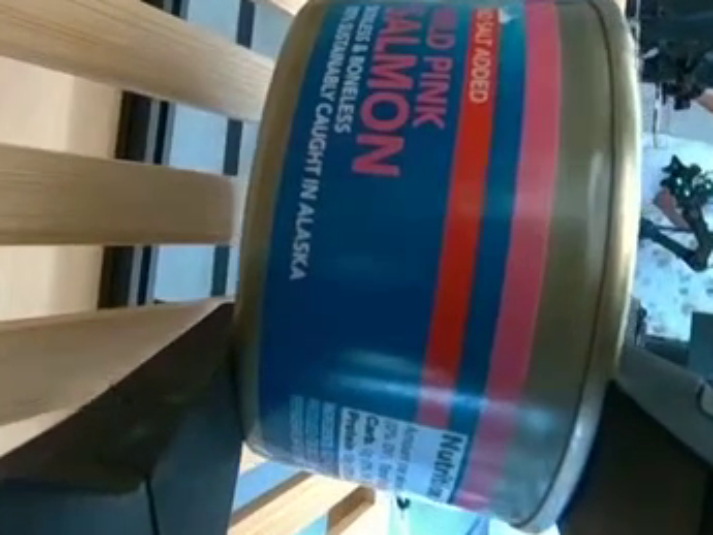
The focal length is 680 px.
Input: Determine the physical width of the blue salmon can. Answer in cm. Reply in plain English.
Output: The span of the blue salmon can from edge to edge is 4.7cm.
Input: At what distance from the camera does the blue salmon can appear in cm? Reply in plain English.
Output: From the lens, the blue salmon can is about 8.1cm away.
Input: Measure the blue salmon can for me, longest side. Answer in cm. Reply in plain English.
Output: Measured along its longest side, the blue salmon can is about 6.9cm.
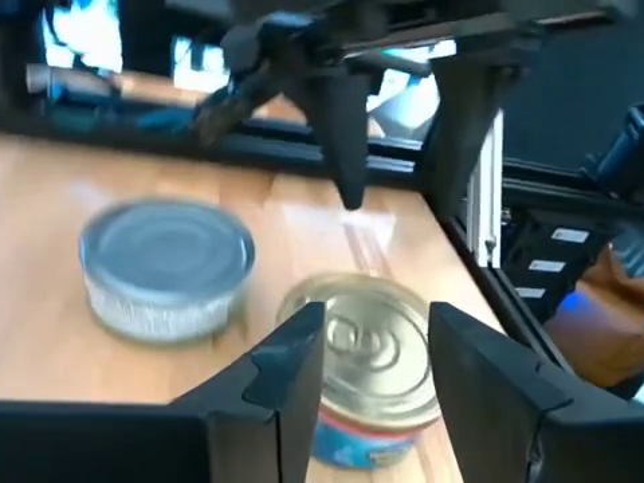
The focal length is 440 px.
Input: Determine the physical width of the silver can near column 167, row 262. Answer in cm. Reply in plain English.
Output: The span of the silver can near column 167, row 262 from edge to edge is 7.7cm.
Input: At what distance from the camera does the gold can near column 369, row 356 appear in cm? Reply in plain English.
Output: From the lens, the gold can near column 369, row 356 is about 18.4cm away.
